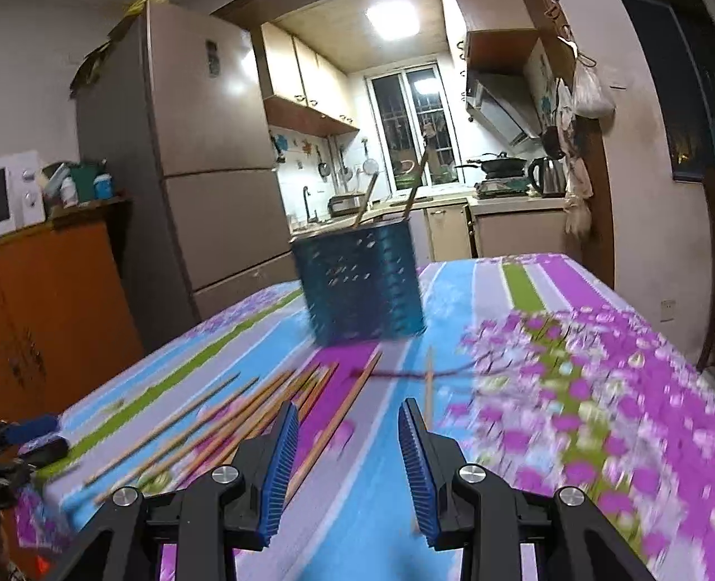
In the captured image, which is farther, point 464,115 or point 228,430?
point 464,115

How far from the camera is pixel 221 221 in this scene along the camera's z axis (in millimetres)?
1031

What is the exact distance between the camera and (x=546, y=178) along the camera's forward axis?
1.471m

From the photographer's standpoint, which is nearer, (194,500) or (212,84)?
(194,500)

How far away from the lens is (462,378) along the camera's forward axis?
0.295 metres

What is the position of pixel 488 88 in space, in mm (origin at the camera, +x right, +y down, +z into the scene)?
(825, -1280, 1779)

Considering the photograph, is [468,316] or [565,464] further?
[468,316]

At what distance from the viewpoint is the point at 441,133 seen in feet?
10.714

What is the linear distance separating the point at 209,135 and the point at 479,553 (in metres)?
1.204

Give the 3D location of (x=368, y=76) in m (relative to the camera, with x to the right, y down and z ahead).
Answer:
(0.134, -2.312, 3.189)

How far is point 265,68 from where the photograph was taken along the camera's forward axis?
1756 millimetres

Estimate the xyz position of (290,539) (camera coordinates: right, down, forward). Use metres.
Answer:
(-0.038, 0.142, 0.157)

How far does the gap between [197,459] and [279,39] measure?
2517 millimetres

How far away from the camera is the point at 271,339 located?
50.1cm

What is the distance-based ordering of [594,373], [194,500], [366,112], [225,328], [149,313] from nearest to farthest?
[194,500] → [594,373] → [225,328] → [149,313] → [366,112]

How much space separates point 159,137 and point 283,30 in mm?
1833

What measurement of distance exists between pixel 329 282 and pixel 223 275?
0.733 m

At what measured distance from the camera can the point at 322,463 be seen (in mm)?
222

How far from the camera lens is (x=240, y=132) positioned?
1.120 meters

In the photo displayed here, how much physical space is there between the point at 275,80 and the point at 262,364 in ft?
6.581

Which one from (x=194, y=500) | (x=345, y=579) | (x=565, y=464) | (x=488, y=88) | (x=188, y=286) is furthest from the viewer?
(x=488, y=88)

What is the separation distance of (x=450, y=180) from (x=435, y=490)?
366.2 centimetres

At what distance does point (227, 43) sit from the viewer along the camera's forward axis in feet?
3.361
